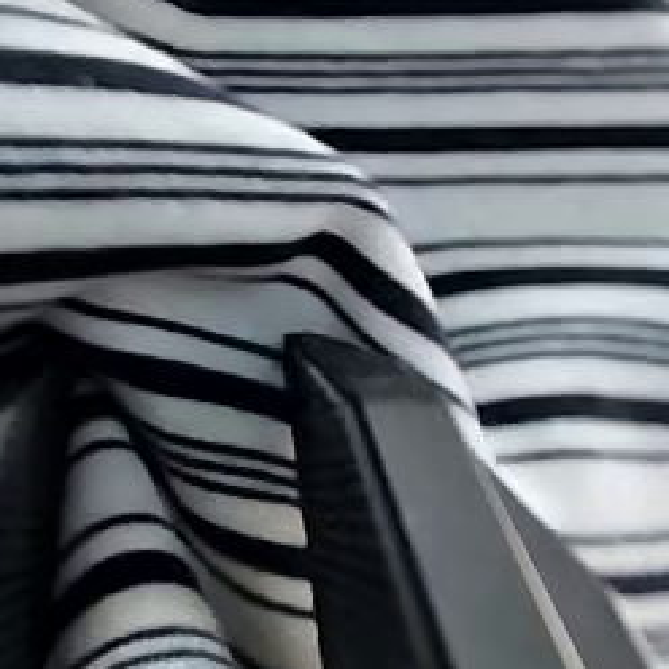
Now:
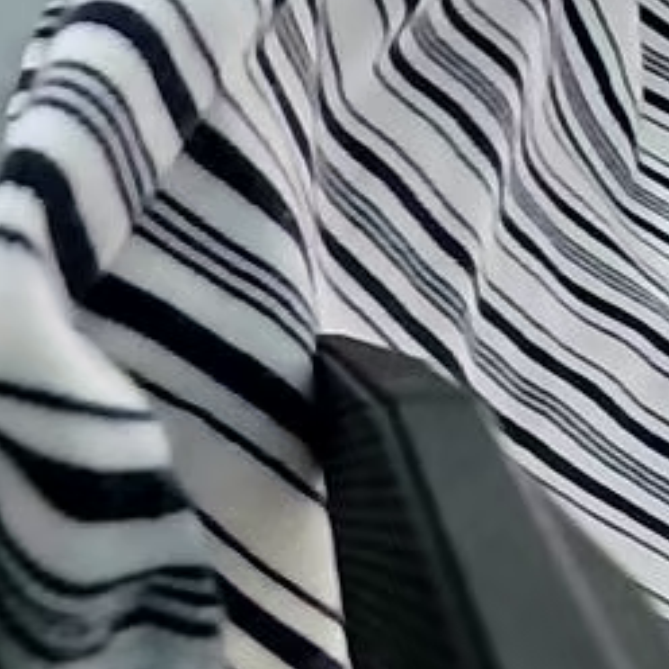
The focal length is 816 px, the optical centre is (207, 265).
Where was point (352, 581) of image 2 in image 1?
on the gripper
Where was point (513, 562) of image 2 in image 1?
on the gripper
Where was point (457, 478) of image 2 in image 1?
on the gripper
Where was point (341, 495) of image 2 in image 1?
on the gripper
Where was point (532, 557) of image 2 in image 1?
on the gripper
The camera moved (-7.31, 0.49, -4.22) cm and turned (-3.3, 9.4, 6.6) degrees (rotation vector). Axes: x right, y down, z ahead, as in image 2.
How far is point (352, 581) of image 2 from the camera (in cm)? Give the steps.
In image 1: it moves with the camera, so can't triangulate
Estimated depth ≈ 7.5 cm
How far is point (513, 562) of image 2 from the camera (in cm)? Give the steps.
In image 1: it moves with the camera, so can't triangulate
Estimated depth ≈ 6.2 cm
